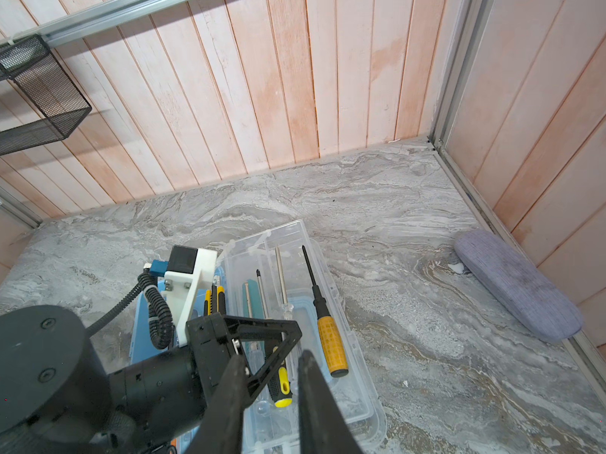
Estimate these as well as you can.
How far from the camera would you say the spot at 489,53 is? (Unit: centimetres)
Answer:
49.8 cm
I'd like to know the distance between the spot at 167,383 and the spot at 149,116. (Unit: centimetres)
Answer:
57.9 cm
How far into the scene is the spot at 255,204, counting from the camera? (Unit: centimetres)
Answer:
59.2 cm
Determine whether the spot at 167,383 is located at a distance greater than 30 cm from the camera. (yes/no)
Answer:
no
Tell which is farther away: the spot at 152,25 or the spot at 149,116.
Answer:
the spot at 149,116
How much distance lies between the spot at 152,25 and the spot at 255,204, point to point? (Unit: centimetres)
Answer:
38.2 cm
